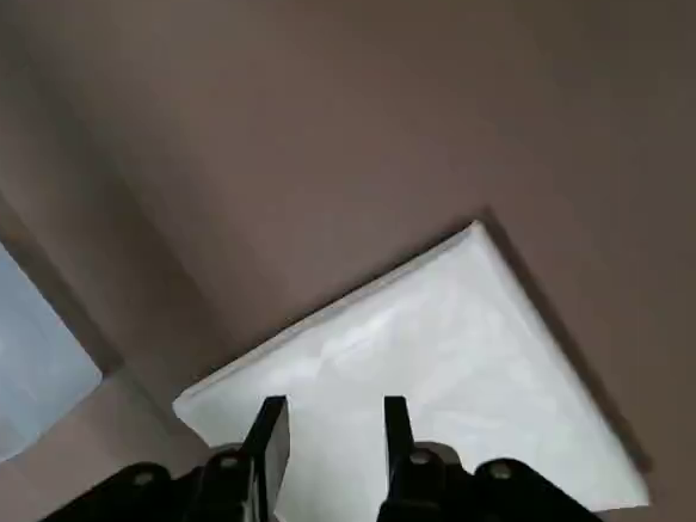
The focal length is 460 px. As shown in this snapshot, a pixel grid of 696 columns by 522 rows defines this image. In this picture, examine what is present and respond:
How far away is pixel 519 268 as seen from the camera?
1.092ft

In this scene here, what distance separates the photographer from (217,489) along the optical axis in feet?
0.33

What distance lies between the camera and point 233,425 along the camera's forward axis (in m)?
0.48

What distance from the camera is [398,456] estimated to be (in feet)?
0.37

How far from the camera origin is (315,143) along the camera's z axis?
34.8 centimetres

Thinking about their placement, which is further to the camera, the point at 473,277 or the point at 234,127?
the point at 234,127

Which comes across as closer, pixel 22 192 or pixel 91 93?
pixel 91 93

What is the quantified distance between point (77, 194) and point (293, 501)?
0.38 metres

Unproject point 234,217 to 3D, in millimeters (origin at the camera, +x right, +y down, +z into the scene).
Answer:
(-96, -37, 397)

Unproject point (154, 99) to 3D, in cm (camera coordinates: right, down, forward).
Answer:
(-15.9, -13.3, 38.1)

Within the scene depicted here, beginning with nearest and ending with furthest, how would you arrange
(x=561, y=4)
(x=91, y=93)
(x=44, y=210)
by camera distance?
1. (x=561, y=4)
2. (x=91, y=93)
3. (x=44, y=210)

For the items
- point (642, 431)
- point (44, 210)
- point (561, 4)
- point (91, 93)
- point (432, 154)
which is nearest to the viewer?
point (561, 4)

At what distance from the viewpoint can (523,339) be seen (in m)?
0.34

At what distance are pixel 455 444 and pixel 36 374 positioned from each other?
0.44 m

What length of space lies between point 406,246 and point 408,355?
0.09 meters

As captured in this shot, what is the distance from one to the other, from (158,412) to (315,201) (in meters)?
0.33

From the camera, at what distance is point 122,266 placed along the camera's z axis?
1.518ft

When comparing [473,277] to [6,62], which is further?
[6,62]

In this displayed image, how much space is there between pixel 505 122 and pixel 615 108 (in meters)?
0.07

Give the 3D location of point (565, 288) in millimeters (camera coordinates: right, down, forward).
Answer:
(156, 20, 327)

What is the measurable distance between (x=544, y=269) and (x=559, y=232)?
2.9 cm

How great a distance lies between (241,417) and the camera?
47.1cm

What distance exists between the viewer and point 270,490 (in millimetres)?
123
